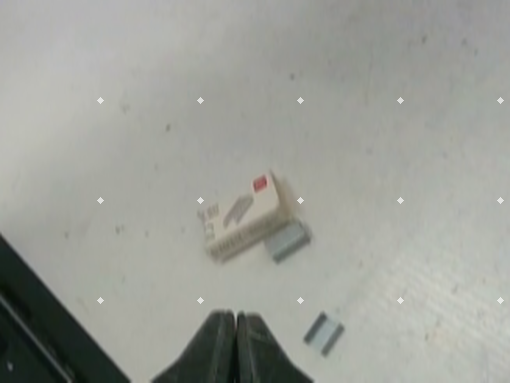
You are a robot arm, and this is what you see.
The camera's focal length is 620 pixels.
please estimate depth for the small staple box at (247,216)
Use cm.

35 centimetres

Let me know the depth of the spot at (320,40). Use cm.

41 centimetres

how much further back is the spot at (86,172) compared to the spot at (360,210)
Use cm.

13 centimetres

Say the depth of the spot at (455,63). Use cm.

35 centimetres

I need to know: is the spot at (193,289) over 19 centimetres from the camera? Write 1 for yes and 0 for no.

1

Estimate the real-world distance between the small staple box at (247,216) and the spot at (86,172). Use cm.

17 centimetres

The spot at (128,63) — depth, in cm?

50 centimetres

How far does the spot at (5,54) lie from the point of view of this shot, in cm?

61 centimetres

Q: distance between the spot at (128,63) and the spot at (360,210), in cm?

26 centimetres

